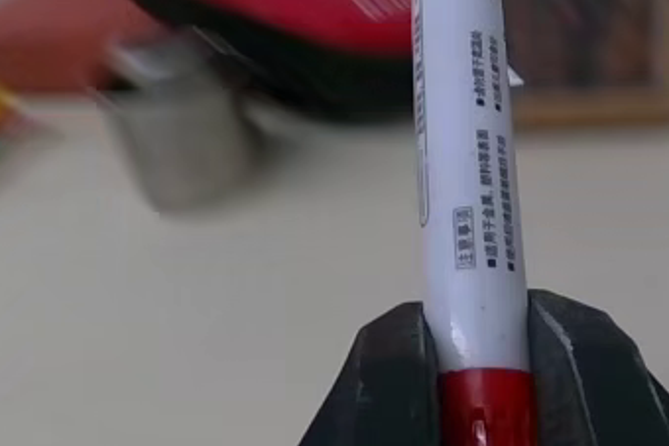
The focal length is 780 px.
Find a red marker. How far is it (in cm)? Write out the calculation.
Location: (471, 209)
Endpoints: (423, 249), (520, 243)
Span in the image = sqrt((520 - 423)^2 + (249 - 243)^2) = 97 px
Actual span: about 1.2 cm
Distance = focal length * actual span / span in the image = 780 * 1.2 / 97 = 9.6 cm
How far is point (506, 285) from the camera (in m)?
0.095
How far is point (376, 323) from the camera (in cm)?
9.4
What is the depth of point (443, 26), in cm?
11.6
